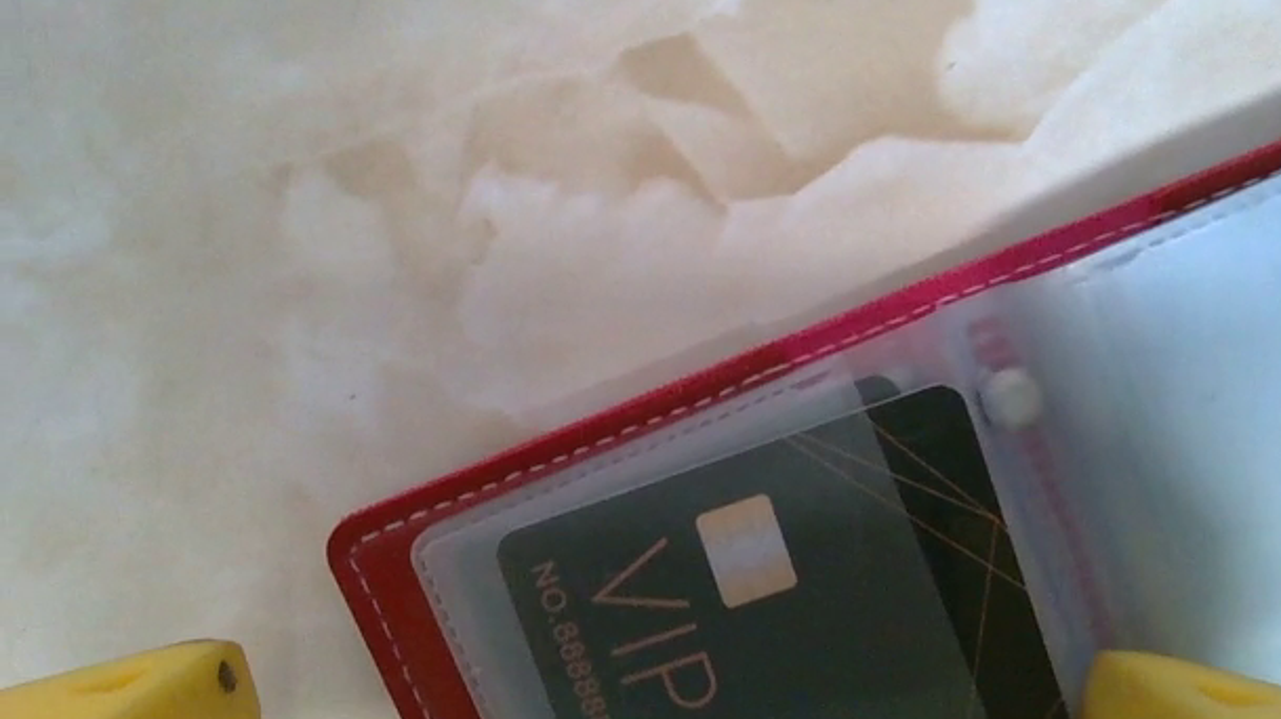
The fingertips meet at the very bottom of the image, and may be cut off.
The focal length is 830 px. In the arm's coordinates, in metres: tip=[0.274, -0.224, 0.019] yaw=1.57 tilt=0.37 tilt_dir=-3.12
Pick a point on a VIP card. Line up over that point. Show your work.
VIP card: pixel (779, 699)
Where the gripper would land: (666, 689)
Error right in the picture ≈ 0.012 m
Error up in the picture ≈ 0.000 m
Picture right, in the arm's axes = (cos(yaw), sin(yaw)) = (cos(1.57), sin(1.57)) = (0.001, 1.000)
Picture up, in the arm's axes = (-sin(yaw), cos(yaw)) = (-1.000, 0.001)
Move = error right × picture right + error up × picture up = 0.012 × (0.001, 1.000) + 0.000 × (-1.000, 0.001) = (0.000, 0.012) m
Goal = tip + move = (0.274, -0.224) + (0.000, 0.012) = (0.274, -0.212) m
Length of the move = √(0.000² + 0.012²) = 0.012 m
Lined up before moving (within 0.02 m)? 0.012 < 0.02, so yes
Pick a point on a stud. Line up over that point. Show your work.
Stud: pixel (1014, 400)
Where the gripper would land: (666, 689)
Error right in the picture ≈ 0.038 m
Error up in the picture ≈ 0.033 m
Picture right, in the arm's axes = (cos(yaw), sin(yaw)) = (cos(1.57), sin(1.57)) = (0.001, 1.000)
Picture up, in the arm's axes = (-sin(yaw), cos(yaw)) = (-1.000, 0.001)
Move = error right × picture right + error up × picture up = 0.038 × (0.001, 1.000) + 0.033 × (-1.000, 0.001) = (-0.033, 0.038) m
Goal = tip + move = (0.274, -0.224) + (-0.033, 0.038) = (0.241, -0.186) m
Length of the move = √((-0.033)² + 0.038²) = 0.050 m
Lined up before moving (within 0.02 m)? 0.050 ≥ 0.02, so no
